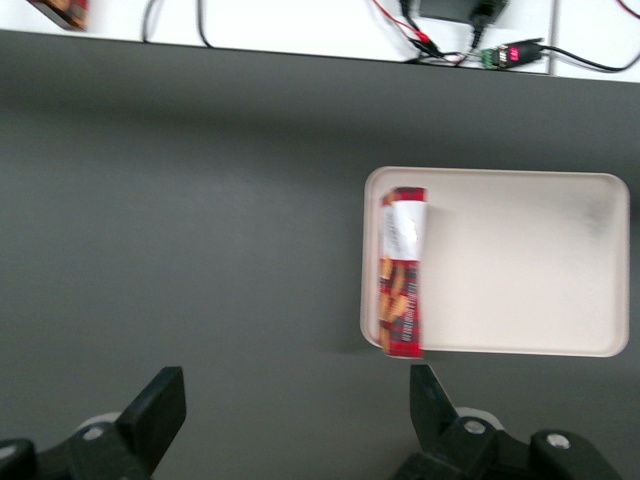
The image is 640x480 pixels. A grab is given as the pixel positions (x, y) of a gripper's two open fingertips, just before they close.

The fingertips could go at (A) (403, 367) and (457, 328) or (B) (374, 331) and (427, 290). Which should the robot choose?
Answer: B

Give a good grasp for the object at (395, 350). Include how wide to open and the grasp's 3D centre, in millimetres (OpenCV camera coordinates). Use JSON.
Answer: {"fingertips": [[377, 281], [433, 275]], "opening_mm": 72, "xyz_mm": [104, 43, 493]}

